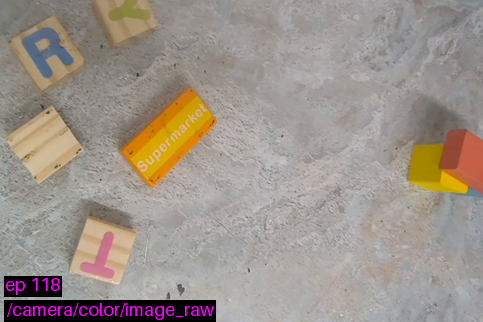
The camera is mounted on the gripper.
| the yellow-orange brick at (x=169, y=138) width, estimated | 2.8 centimeters |
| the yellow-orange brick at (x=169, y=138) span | 5.8 centimeters |
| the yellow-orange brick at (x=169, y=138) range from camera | 23.8 centimeters |
